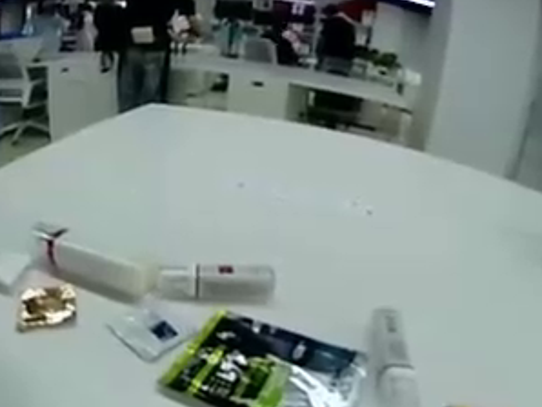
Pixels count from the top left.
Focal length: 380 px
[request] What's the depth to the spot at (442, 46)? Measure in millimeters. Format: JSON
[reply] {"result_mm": 2360}
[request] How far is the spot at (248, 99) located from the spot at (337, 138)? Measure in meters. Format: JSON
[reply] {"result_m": 1.506}
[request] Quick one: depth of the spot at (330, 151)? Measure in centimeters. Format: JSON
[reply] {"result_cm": 94.6}
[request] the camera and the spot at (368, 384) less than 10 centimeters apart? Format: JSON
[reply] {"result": false}
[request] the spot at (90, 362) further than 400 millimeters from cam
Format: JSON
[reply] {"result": false}
